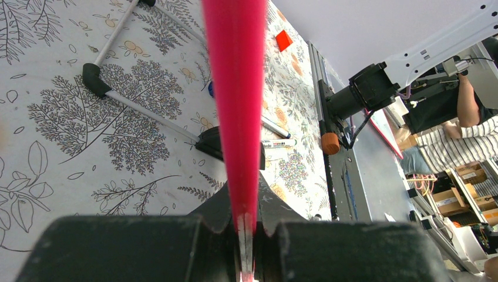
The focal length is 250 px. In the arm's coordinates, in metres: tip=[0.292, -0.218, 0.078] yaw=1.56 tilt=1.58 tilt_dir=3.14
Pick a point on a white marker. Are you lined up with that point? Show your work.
White marker: at (281, 143)
Where the gripper would land, going straight down: (182, 213)
Offset right in the image ≈ 0.123 m
Offset up in the image ≈ 0.139 m
Image right, in the arm's axes = (cos(yaw), sin(yaw)) = (cos(1.56), sin(1.56)) = (0.011, 1.000)
Image up, in the arm's axes = (-sin(yaw), cos(yaw)) = (-1.000, 0.011)
Move = offset right × image right + offset up × image up = 0.123 × (0.011, 1.000) + 0.139 × (-1.000, 0.011) = (-0.138, 0.125) m
Goal = tip + move = (0.292, -0.218) + (-0.138, 0.125) = (0.154, -0.093) m
Length of the move = √((-0.138)² + 0.125²) = 0.186 m
Lined up (within 0.02 m)? 0.186 ≥ 0.02, so no
